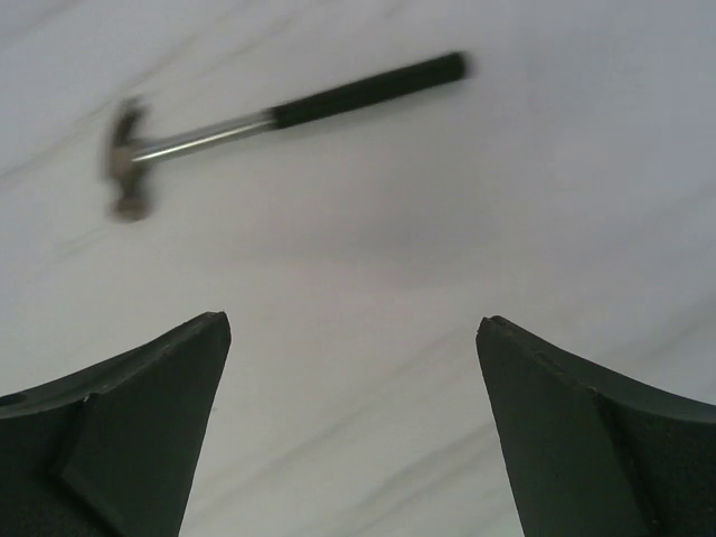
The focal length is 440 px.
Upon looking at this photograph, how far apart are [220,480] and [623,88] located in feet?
1.143

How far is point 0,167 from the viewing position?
0.298 meters

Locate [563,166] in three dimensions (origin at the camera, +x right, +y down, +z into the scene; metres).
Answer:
(0.128, -0.067, 0.276)

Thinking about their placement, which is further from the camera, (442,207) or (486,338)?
(442,207)

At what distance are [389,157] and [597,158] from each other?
0.131 m

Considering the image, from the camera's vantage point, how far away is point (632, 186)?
0.271 meters

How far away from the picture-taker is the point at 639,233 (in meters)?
0.265

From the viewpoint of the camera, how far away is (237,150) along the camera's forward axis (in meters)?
0.290

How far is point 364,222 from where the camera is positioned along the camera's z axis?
0.906ft

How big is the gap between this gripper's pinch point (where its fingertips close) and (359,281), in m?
0.121

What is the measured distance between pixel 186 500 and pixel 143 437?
3.6 centimetres

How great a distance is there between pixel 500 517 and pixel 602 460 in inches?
7.68

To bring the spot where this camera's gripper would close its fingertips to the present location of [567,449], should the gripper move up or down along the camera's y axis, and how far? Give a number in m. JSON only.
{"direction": "down", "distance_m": 0.018}

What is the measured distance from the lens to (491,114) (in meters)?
0.285

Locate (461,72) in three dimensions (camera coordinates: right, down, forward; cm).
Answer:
(6.4, -12.8, 28.0)

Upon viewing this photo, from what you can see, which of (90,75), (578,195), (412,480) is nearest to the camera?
(412,480)

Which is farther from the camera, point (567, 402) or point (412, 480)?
point (412, 480)

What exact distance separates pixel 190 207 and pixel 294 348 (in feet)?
0.376

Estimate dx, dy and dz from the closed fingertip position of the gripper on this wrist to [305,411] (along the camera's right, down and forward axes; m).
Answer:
(-0.026, 0.063, 0.106)

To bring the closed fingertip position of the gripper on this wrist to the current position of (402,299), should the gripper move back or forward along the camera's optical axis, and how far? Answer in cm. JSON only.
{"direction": "forward", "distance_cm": 11.6}

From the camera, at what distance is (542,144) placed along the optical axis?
0.917 feet

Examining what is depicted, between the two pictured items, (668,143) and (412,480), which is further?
(668,143)

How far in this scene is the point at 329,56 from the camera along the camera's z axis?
30.0cm

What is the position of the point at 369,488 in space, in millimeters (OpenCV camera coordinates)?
(5, 121, 245)

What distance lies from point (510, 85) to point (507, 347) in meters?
0.227

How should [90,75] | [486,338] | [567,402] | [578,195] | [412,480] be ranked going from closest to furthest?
[567,402] → [486,338] → [412,480] → [578,195] → [90,75]

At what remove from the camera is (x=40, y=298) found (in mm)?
278
